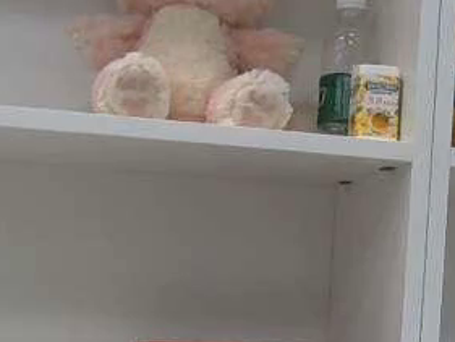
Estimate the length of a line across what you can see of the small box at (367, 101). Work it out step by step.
True span ≈ 4.9 cm
Endpoints: (350, 100), (400, 103)
Span in the image = √((400 - 350)² + (103 - 100)²) = 50 px
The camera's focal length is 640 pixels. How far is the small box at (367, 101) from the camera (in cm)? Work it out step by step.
Distance from the camera = focal length · true span / span in the image = 640 · 4.9 / 50 = 62.7 cm
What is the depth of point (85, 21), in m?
0.658
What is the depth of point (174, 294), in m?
0.798
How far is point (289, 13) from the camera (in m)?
0.815
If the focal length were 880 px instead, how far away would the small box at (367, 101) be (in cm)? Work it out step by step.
Distance from the camera = focal length · true span / span in the image = 880 · 4.9 / 50 = 86.2 cm
